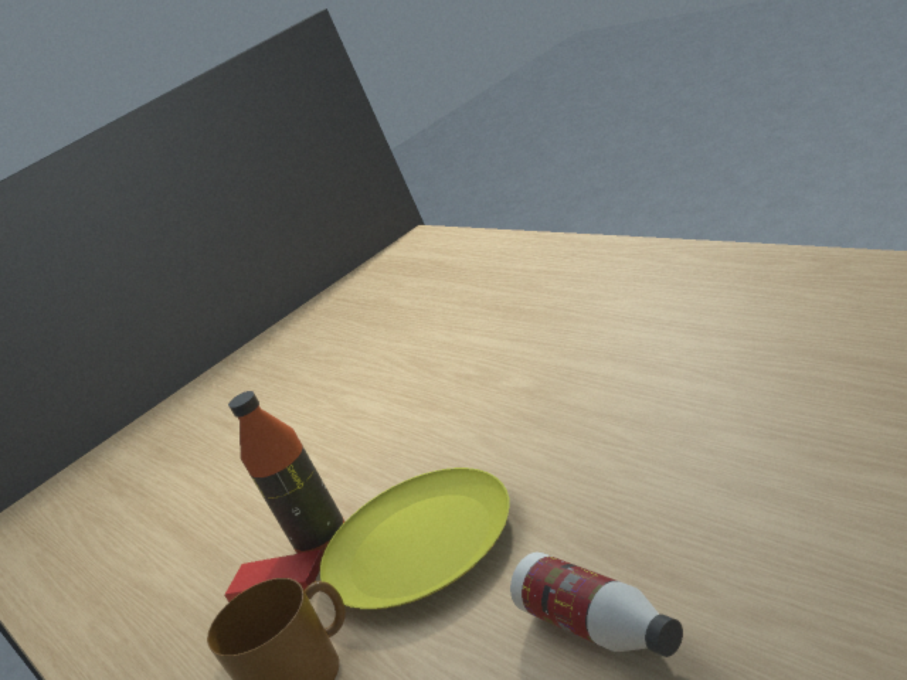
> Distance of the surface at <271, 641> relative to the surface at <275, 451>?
23.9 cm.
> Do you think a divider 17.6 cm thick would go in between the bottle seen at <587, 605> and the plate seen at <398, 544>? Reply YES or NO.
NO.
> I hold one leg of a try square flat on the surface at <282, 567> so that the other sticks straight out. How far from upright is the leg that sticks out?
0°.
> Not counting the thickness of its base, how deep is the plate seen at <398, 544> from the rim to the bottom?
1.5 cm.
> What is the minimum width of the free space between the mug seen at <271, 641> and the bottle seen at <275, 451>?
13.5 cm.
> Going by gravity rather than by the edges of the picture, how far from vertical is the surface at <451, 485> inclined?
66°.
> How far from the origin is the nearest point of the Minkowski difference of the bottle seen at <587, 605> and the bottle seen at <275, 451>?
29.8 cm.
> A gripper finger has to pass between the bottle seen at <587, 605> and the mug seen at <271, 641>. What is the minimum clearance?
17.7 cm.
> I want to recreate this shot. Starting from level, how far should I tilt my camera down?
24°.
